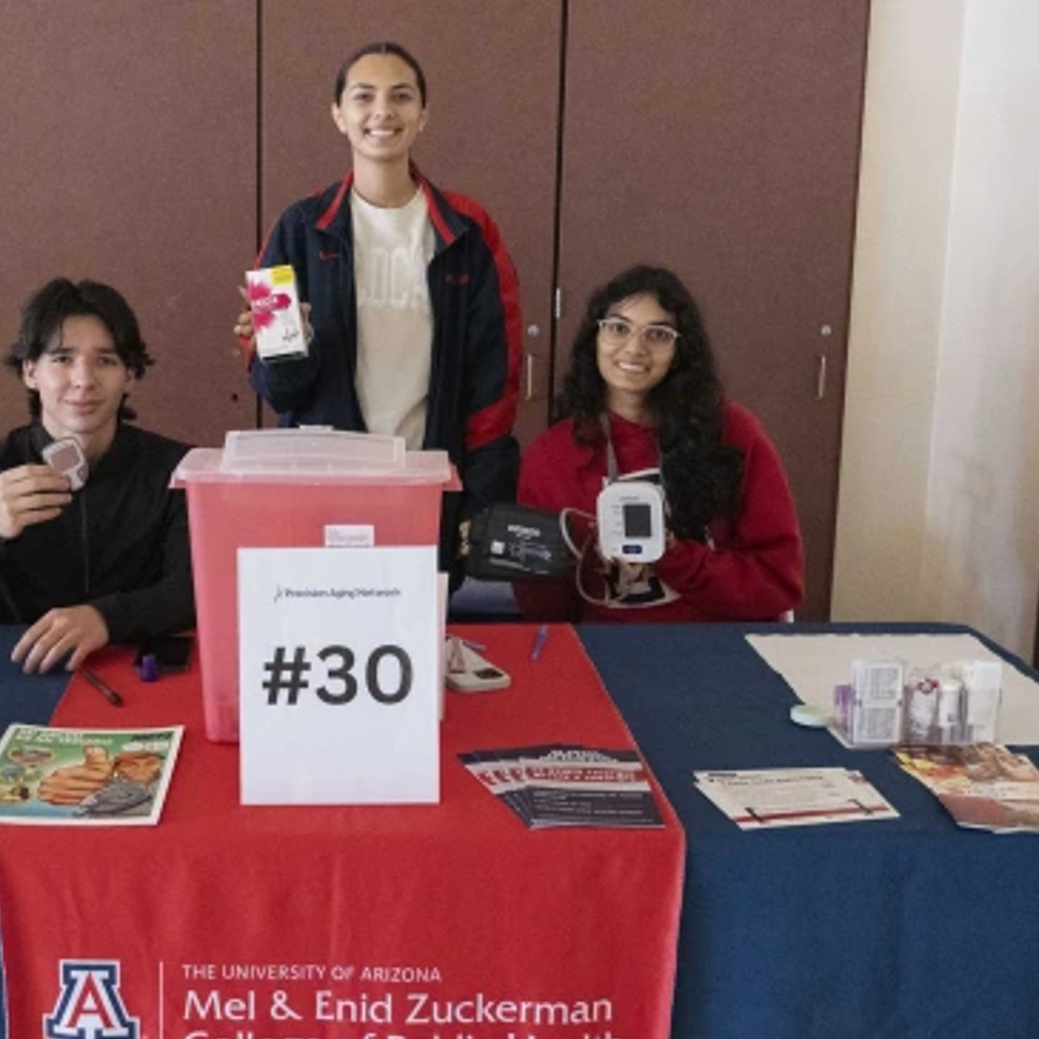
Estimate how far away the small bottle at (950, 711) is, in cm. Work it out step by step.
Edges: (950, 677), (950, 745)
Real span ≈ 7.6 cm
Span in the image = 745 - 677 = 68 px
Focal length ≈ 1650 px
Depth = focal length · real span / span in the image = 1650 · 7.6 / 68 = 184.4 cm
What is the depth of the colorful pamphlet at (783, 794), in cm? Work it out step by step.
Edges: (693, 775), (899, 815)
Real span ≈ 21.7 cm
Span in the image = √((899 - 693)² + (815 - 775)²) = 210 px
Depth = focal length · real span / span in the image = 1650 · 21.7 / 210 = 170.5 cm
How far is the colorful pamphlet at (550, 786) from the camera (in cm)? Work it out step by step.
Edges: (472, 774), (649, 774)
Real span ≈ 18.5 cm
Span in the image = 649 - 472 = 177 px
Depth = focal length · real span / span in the image = 1650 · 18.5 / 177 = 172.5 cm
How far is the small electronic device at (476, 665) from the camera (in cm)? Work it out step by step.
Edges: (446, 677), (510, 677)
Real span ≈ 8.2 cm
Span in the image = 510 - 446 = 64 px
Depth = focal length · real span / span in the image = 1650 · 8.2 / 64 = 211.4 cm
